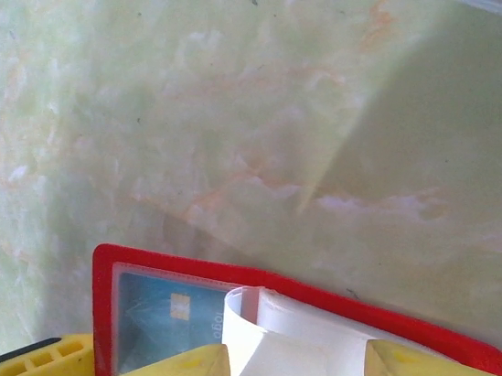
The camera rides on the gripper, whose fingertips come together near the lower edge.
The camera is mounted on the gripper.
How much reach is still needed along the approach axis to get level with the curled pocket page at [270, 320]? (in m) 0.034 m
Tell me the sideways offset of the curled pocket page at [270, 320] relative to the end effector. (in m) Left: 0.009 m
